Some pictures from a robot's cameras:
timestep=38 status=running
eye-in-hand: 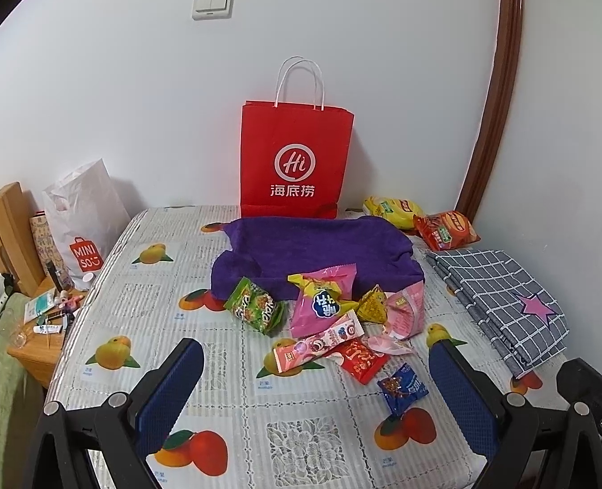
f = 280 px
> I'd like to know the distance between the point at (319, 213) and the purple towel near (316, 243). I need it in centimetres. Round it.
about 10 cm
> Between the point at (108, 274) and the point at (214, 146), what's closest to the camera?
the point at (108, 274)
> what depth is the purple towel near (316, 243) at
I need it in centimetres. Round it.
about 57 cm
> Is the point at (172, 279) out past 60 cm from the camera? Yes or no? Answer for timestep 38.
no
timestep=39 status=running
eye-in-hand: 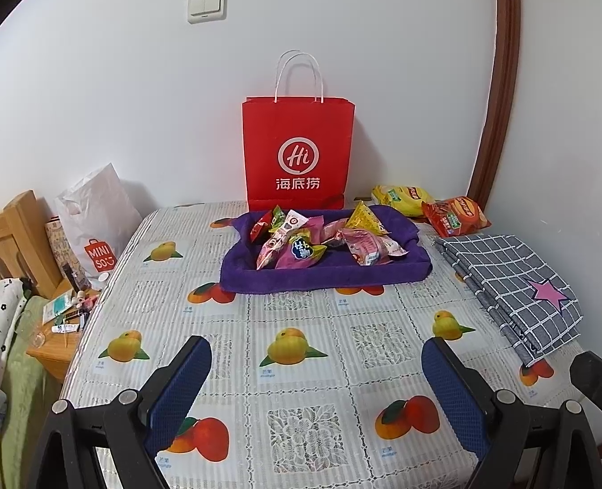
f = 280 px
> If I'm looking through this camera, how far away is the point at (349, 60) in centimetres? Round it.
about 54 cm
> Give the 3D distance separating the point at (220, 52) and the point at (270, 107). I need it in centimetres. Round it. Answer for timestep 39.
about 21 cm
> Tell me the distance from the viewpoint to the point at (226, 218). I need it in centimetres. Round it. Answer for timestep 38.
about 65 cm
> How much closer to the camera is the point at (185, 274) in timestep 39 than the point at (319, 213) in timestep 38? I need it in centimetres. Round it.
17 cm
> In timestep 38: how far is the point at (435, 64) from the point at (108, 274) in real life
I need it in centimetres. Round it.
about 91 cm
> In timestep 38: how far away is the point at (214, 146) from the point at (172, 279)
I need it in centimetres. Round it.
about 35 cm
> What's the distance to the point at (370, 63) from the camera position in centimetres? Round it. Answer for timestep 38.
about 55 cm
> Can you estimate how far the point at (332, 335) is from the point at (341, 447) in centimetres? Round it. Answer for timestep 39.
about 16 cm
